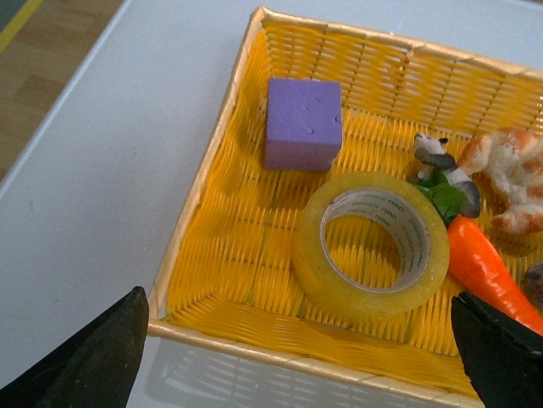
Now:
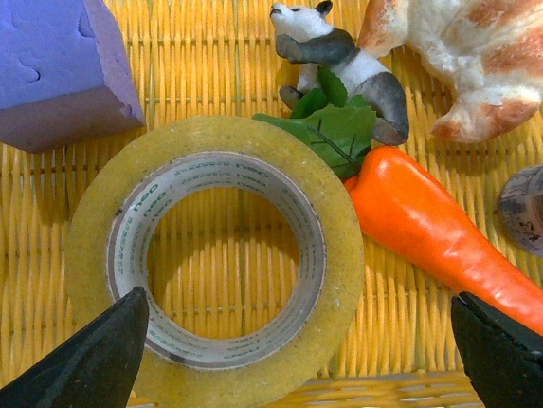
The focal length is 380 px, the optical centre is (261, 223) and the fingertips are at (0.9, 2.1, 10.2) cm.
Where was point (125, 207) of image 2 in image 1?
[335, 201]
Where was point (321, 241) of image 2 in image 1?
[428, 247]
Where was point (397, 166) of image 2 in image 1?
[471, 228]
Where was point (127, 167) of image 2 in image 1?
[340, 184]
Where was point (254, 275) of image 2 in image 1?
[371, 269]
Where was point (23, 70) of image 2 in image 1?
[306, 128]
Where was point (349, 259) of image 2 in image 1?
[441, 259]
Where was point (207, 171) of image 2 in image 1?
[368, 201]
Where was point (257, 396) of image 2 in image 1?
[383, 309]
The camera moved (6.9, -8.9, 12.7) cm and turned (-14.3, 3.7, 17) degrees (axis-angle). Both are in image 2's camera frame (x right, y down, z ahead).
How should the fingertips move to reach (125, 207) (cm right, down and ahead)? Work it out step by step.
In image 1: (335, 201)
Lens distortion: small
Corrected for the turn = (335, 201) rotated by (14.3, -3.7, -17) degrees = (289, 86)
Shift in x = 289 - 125 = 164 px
Pixels from centre = 289 - 261 = 28 px
Depth = (focal length * move right - pixels from centre * move ahead) / shift = (380 * 6.9 - 28 * 12.7) / 164 = (2622 - 355.6) / 164 = 2266.4 / 164 = 13.8 cm
Right of the camera = (x - centre x) * depth / focal length = (125 - 261) * 13.8 / 380 = -4.9 cm
Down from the camera = (y - centre y) * depth / focal length = (207 - 223) * 13.8 / 380 = -0.6 cm
From the fingertips = (right, down, depth) - fingertips = (-4.9, -0.6, 13.8) - (0.9, 2.1, 10.2) = (-5.8, -2.7, 3.6) cm
Between the fingers? no
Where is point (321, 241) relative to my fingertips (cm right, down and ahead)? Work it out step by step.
In image 1: (428, 247)
Lens distortion: small
Corrected for the turn = (428, 247) rotated by (14.3, -3.7, -17) degrees = (390, 106)
Shift in y = 106 - 241 = -135 px
Pixels from centre = 106 - 223 = -117 px
Depth = (focal length * move down - pixels from centre * move ahead) / shift = (380 * (-8.9) - (-117) * 12.7) / (-135) = (-3382 - (-1485.9)) / (-135) = -1896.1 / (-135) = 14.0 cm
Right of the camera = (x - centre x) * depth / focal length = (321 - 261) * 14.0 / 380 = 2.2 cm
Down from the camera = (y - centre y) * depth / focal length = (241 - 223) * 14.0 / 380 = 0.7 cm
From the fingertips = (right, down, depth) - fingertips = (2.2, 0.7, 14.0) - (0.9, 2.1, 10.2) = (1.3, -1.4, 3.8) cm
Between the fingers? no
